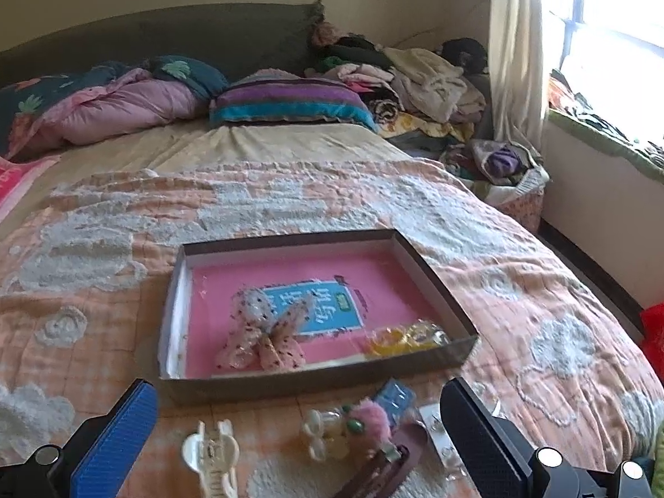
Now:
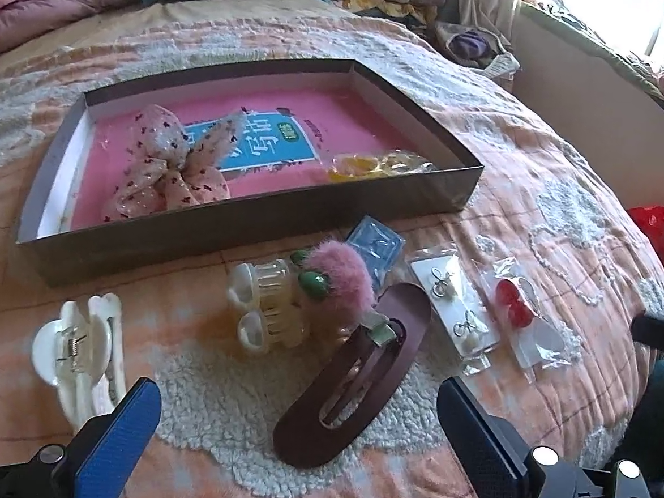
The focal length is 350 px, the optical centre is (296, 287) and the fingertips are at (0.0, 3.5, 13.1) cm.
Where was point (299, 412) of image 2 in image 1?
[340, 496]
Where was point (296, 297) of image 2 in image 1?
[344, 431]
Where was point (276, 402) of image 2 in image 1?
[326, 490]
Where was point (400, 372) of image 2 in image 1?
[403, 475]
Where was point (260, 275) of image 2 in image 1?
[324, 418]
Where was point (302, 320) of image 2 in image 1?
[346, 445]
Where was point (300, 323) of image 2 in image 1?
[345, 447]
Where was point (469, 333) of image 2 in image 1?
[452, 454]
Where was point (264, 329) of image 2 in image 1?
[324, 449]
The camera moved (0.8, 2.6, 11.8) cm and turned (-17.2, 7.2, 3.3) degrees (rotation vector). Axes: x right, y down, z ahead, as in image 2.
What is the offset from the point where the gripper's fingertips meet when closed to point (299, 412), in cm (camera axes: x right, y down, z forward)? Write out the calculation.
Match in image 1: (340, 496)
Lens distortion: too large to triangulate
Depth by eye: about 14.4 cm
Right of the camera: about 0.1 cm
Down from the camera: about 5.4 cm
Offset = (right, down, depth) - fingertips = (0.1, 5.4, 14.4) - (0.0, 3.5, 13.1) = (0.1, 1.9, 1.3) cm
Would closing now pinch that exact spot? no
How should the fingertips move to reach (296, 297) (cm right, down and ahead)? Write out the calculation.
Match in image 1: (344, 431)
Lens distortion: too large to triangulate
Depth by eye: about 15.4 cm
Right of the camera = (x - centre x) * depth / focal length = (296 - 296) * 15.4 / 350 = 0.0 cm
Down from the camera = (y - centre y) * depth / focal length = (297 - 287) * 15.4 / 350 = 0.4 cm
Offset = (right, down, depth) - fingertips = (0.0, 0.4, 15.4) - (0.0, 3.5, 13.1) = (0.0, -3.1, 2.3) cm
Would closing now pinch that exact spot? no
